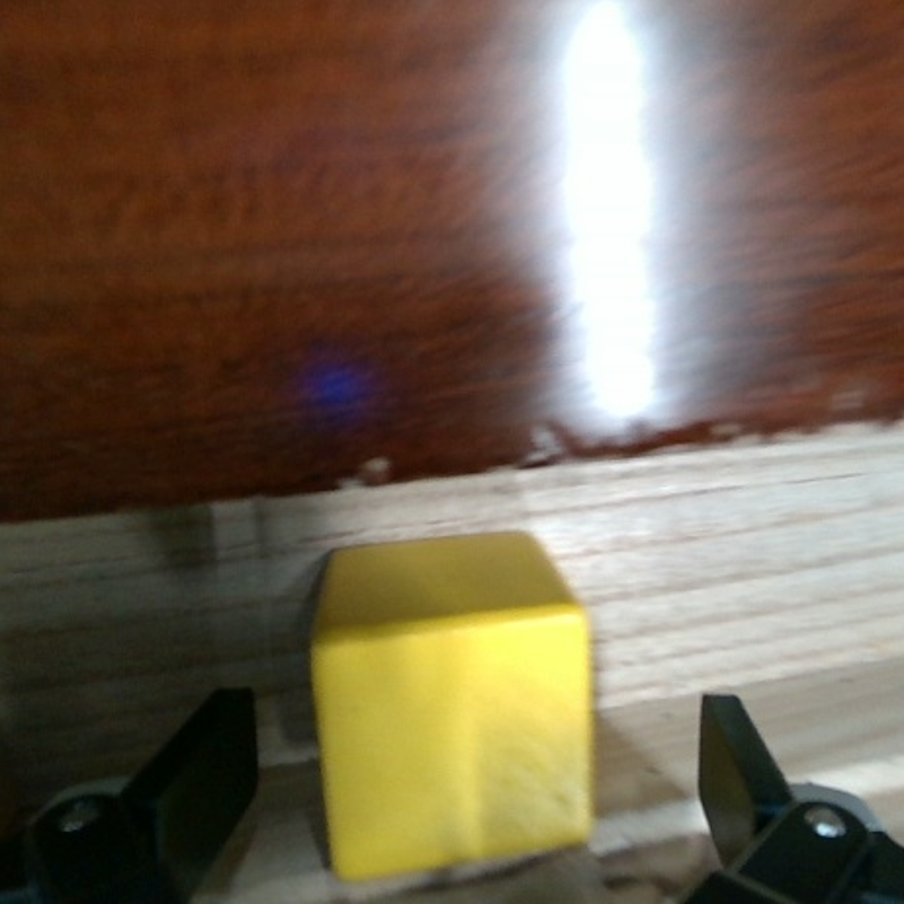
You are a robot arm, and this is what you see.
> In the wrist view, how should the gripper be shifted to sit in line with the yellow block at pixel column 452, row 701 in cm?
left 0.4 cm, up 1.6 cm
